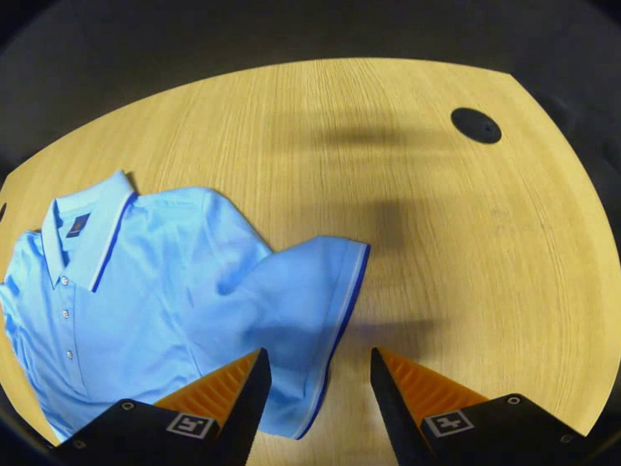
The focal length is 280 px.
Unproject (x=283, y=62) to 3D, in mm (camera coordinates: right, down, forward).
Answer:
(-35, -244, 273)

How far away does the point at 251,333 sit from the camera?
0.15 metres

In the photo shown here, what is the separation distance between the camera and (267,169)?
0.665ft

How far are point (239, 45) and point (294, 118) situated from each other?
5.67 inches

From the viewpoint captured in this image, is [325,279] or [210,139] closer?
[325,279]

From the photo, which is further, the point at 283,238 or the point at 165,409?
the point at 283,238

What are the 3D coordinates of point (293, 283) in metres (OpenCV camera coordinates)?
(-0.010, 0.035, 0.163)

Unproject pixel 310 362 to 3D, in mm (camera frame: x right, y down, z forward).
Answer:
(0, 87, 142)

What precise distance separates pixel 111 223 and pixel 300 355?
198 millimetres

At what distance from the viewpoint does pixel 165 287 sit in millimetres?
166

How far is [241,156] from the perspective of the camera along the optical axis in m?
0.21

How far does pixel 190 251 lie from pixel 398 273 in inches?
5.50

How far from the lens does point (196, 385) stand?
9.4cm

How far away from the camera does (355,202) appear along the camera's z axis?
0.601ft

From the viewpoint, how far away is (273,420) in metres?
0.13

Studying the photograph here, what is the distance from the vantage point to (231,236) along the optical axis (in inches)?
7.10

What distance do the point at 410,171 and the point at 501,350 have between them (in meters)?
0.16

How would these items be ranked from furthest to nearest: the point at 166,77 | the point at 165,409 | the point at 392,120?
the point at 166,77 > the point at 392,120 > the point at 165,409

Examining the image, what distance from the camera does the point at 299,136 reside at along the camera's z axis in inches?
8.45

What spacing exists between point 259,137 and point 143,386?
0.810 feet

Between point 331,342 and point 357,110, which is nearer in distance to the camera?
point 331,342

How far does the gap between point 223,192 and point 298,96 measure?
0.454 ft

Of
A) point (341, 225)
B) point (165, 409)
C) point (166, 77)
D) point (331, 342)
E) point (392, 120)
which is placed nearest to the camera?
point (165, 409)
